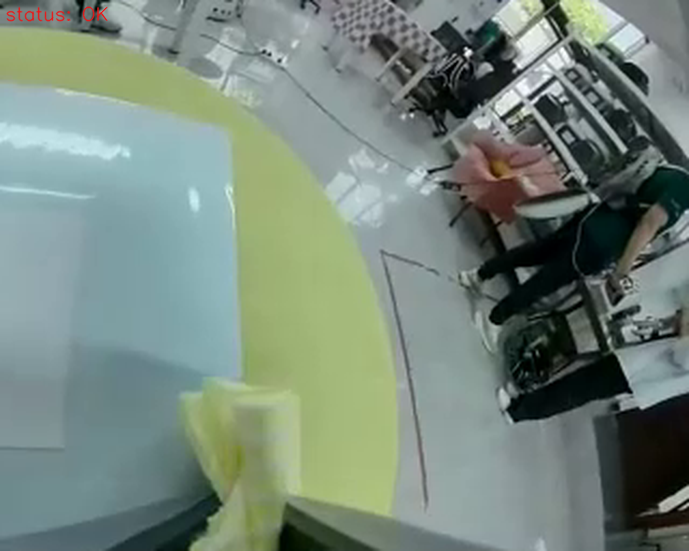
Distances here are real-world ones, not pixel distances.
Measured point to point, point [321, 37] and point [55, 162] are 4.08 m apart.
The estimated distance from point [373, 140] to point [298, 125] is 0.77 m.
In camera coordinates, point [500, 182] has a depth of 2.35 m.
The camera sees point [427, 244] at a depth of 2.21 m.
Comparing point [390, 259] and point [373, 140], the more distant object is point [373, 140].
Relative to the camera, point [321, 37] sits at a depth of 3.30 m.
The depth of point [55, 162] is 0.11 m.
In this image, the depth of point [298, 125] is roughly 1.91 m.
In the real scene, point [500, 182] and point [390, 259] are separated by 1.17 m, point to point.
